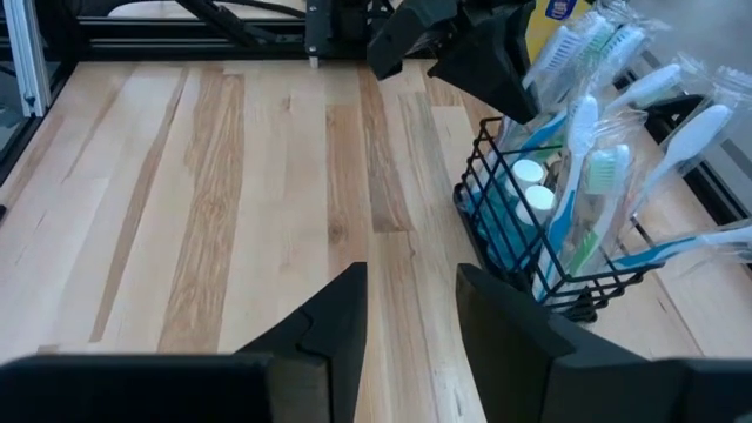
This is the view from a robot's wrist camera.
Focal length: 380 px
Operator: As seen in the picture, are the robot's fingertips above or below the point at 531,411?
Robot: The robot's fingertips appear above the point at 531,411 in the picture.
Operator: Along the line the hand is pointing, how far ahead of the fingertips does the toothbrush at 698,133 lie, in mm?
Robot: 98 millimeters along the approach axis.
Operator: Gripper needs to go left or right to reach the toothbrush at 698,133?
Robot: Confirmed: right.
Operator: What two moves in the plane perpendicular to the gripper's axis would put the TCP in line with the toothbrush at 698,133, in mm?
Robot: It's 153 millimeters to the right and 26 millimeters up in the gripper's frame.
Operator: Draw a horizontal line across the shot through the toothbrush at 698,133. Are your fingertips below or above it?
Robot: The fingertips appear below the toothbrush at 698,133 in the shot.
